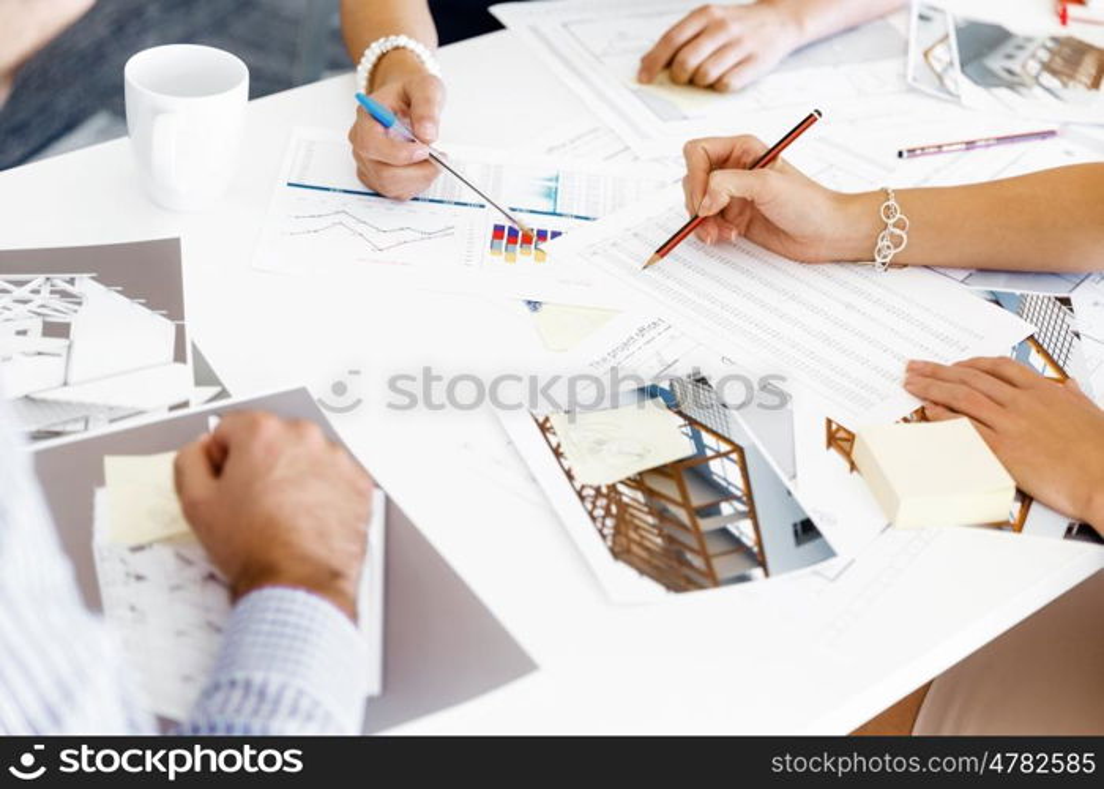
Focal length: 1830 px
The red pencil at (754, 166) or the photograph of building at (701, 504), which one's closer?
The photograph of building
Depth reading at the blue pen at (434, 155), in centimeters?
122.1 centimetres
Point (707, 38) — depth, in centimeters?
137.2 centimetres
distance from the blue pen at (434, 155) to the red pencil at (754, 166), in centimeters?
21.4 centimetres
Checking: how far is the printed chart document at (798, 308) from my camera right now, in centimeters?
117.7 centimetres
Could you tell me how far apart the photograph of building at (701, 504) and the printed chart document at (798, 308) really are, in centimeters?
20.2 centimetres
